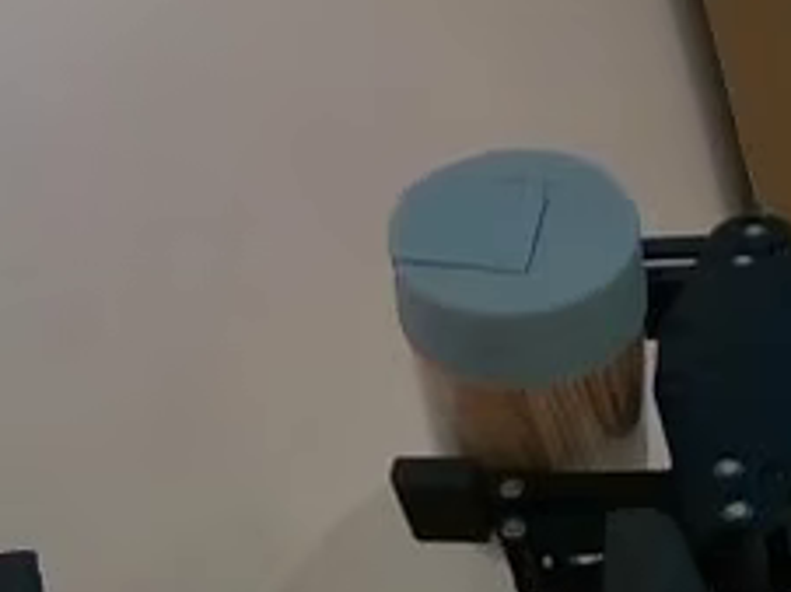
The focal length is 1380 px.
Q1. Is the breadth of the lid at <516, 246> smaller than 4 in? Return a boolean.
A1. true

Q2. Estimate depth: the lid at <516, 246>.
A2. 272 mm

